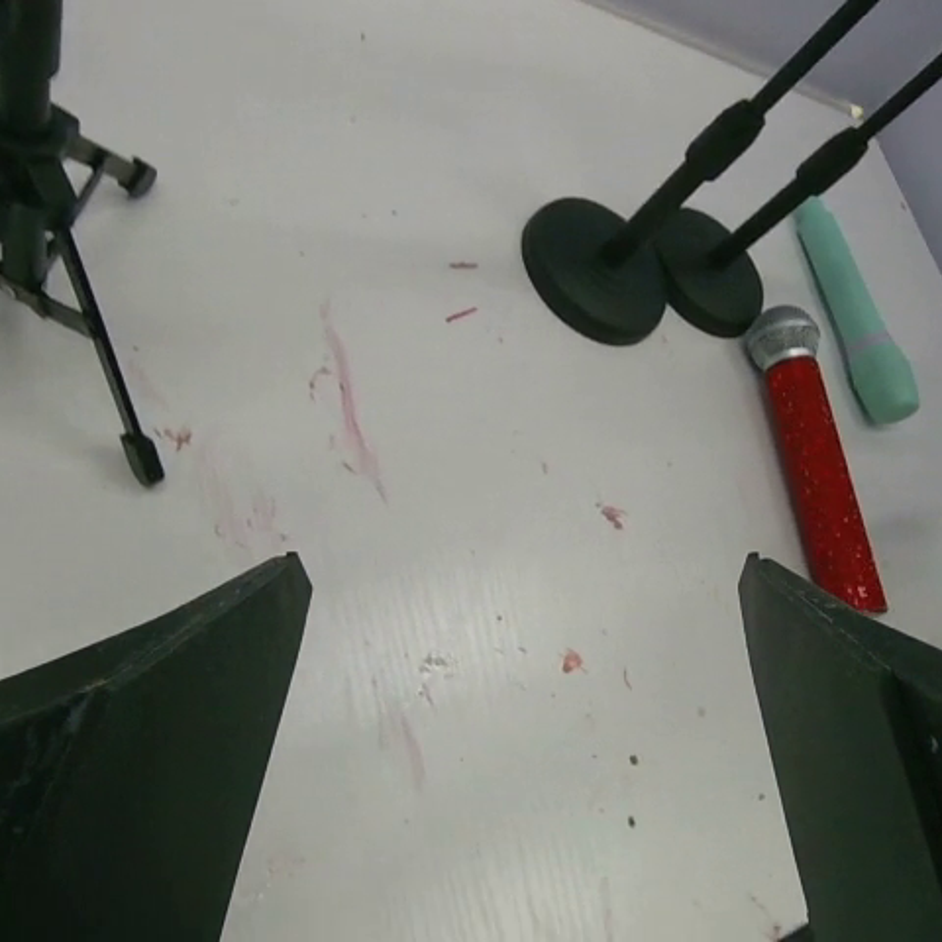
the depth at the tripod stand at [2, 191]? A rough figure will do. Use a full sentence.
The tripod stand is at a depth of 242 millimetres.
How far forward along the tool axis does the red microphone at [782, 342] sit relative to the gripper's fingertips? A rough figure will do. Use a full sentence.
Ignoring sideways offset, the red microphone is ahead of the fingertips along the gripper's pointing direction by 342 millimetres.
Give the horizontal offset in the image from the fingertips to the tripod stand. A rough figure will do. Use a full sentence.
The sideways correction needed to align the end effector with the tripod stand is 169 millimetres left.
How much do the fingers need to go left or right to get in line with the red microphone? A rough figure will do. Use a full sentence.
In the left-right direction, the red microphone is displaced from the claw by 168 millimetres right.
